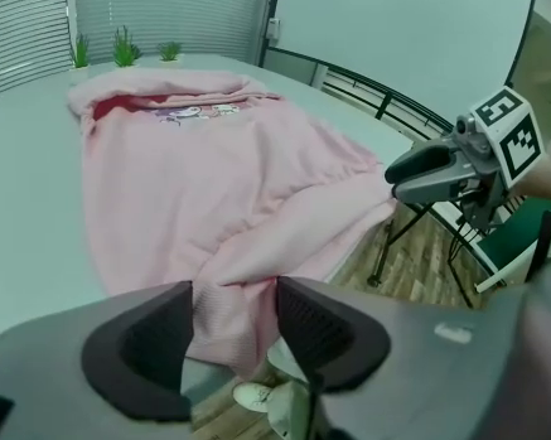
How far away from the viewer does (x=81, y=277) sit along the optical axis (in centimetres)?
8.3

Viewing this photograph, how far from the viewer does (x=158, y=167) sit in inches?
5.79

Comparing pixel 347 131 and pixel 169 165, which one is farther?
pixel 347 131

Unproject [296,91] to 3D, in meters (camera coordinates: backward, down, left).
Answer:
(-0.498, -0.377, -0.079)

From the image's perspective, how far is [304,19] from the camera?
681 mm

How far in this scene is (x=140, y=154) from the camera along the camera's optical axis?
15.0 cm

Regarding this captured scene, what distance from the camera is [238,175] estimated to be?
166 mm

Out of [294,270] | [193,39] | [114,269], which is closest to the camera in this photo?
[114,269]

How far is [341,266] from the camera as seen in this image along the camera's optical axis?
0.514 ft

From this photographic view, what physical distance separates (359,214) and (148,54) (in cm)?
108.0

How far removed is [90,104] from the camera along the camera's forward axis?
5.70 inches

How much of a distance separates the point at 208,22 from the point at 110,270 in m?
1.224

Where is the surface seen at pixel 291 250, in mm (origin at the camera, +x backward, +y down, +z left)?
(-134, 21, -11)

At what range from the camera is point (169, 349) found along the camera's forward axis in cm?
7.0

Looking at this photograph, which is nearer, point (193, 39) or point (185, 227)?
point (185, 227)

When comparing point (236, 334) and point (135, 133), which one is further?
point (135, 133)

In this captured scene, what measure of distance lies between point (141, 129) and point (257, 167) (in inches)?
6.21

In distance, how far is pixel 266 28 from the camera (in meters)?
0.755

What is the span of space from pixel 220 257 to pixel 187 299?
0.123ft

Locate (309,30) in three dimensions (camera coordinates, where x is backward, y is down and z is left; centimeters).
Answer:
(-71.2, -94.6, -23.5)

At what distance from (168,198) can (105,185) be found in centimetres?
5.7

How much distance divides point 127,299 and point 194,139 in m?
0.180

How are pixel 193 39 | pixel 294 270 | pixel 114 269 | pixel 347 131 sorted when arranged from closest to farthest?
pixel 114 269
pixel 294 270
pixel 347 131
pixel 193 39
